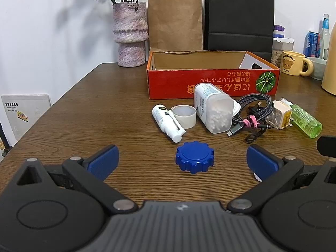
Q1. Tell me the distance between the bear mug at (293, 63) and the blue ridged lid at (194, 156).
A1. Approximately 23.2 inches.

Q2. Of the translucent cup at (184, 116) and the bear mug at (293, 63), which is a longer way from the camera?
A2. The bear mug.

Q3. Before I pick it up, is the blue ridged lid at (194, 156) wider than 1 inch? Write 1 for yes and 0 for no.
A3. 1

